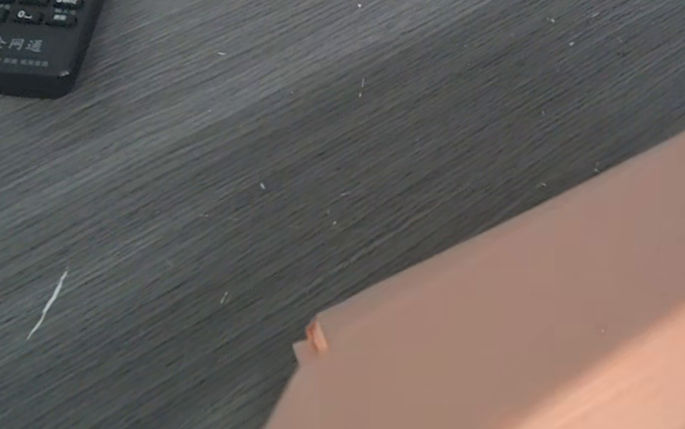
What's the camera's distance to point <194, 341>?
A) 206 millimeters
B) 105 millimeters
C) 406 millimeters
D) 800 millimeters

A)

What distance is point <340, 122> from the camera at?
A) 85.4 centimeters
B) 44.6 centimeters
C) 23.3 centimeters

C)

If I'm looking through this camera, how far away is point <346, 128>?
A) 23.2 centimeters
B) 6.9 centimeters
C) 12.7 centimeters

A)

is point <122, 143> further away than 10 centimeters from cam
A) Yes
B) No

A)

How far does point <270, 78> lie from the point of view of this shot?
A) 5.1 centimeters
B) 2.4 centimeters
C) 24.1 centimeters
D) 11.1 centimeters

C)

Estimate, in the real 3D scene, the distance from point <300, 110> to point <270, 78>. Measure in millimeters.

20 millimeters

